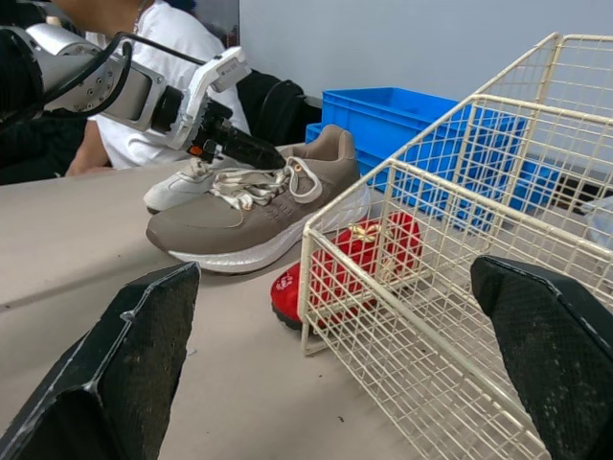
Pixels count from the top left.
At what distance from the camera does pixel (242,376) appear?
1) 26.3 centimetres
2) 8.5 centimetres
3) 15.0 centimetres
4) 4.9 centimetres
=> 1
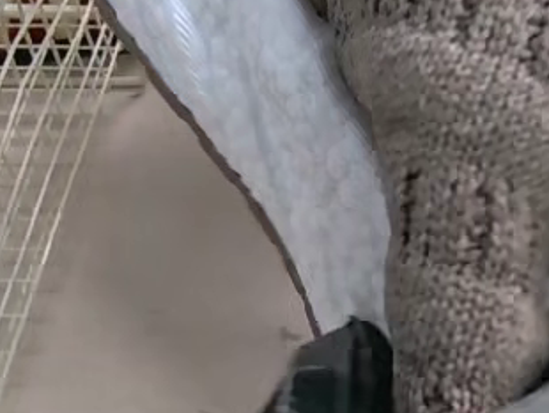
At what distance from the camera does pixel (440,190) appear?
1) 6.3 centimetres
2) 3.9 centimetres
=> 1
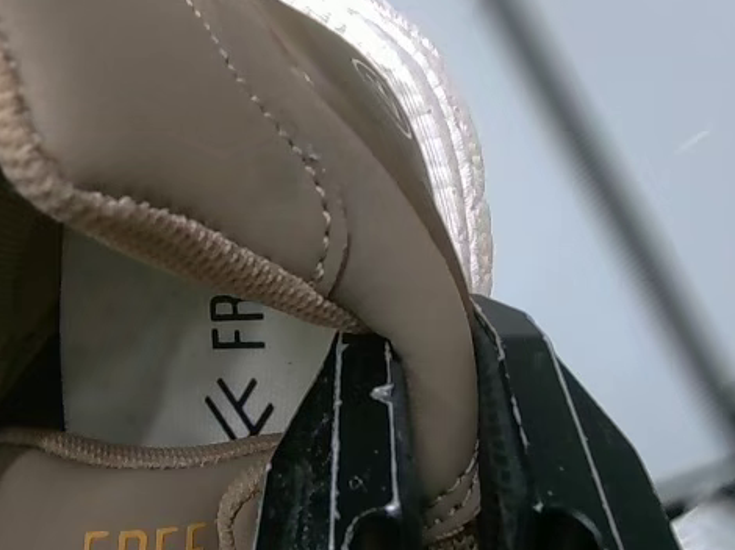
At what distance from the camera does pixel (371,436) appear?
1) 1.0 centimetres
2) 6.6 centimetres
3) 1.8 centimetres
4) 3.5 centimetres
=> 2
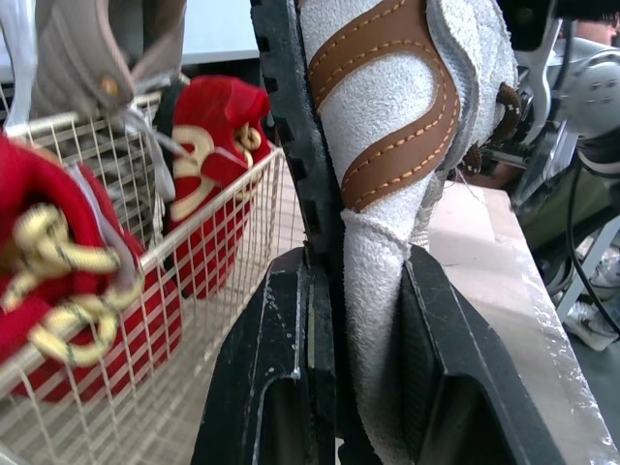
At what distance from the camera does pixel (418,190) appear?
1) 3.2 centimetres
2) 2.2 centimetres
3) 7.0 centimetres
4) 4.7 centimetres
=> 3
